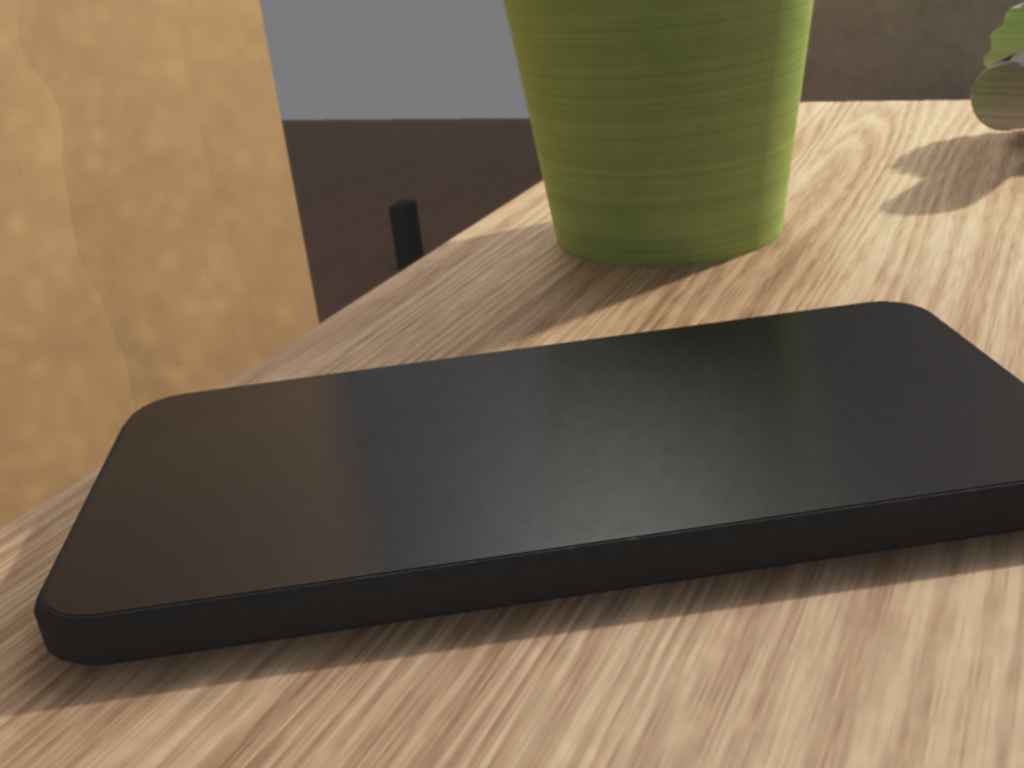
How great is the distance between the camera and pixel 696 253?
10.88 inches

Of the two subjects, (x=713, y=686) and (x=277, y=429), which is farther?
(x=277, y=429)

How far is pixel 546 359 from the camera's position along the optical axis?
212 mm

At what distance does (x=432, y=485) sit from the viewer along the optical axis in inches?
6.75

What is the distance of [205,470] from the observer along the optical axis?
0.604 ft

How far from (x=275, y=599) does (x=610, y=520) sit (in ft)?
0.16

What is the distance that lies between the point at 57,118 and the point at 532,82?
26.2 cm

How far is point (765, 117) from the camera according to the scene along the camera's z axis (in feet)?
0.87

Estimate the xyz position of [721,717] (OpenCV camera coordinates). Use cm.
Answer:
(2.5, 4.0, 13.0)

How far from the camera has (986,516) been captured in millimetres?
155

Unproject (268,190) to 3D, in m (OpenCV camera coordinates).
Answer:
(-0.127, -0.101, 0.575)

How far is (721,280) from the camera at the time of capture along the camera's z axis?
26.6cm

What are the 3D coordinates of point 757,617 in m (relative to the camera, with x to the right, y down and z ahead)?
(0.033, 0.031, 0.147)

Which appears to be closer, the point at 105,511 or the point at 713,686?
the point at 713,686

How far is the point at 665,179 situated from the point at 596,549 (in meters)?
0.14

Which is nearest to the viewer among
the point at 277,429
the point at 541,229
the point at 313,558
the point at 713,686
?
the point at 713,686

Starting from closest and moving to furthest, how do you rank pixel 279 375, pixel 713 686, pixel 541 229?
pixel 713 686 → pixel 279 375 → pixel 541 229

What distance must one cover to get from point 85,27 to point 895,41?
19.74 inches

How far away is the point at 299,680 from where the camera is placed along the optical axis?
0.14 m

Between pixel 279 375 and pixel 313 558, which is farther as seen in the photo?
pixel 279 375

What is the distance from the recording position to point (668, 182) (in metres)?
0.27

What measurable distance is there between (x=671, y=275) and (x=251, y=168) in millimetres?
346

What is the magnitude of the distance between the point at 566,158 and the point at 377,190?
4064 mm
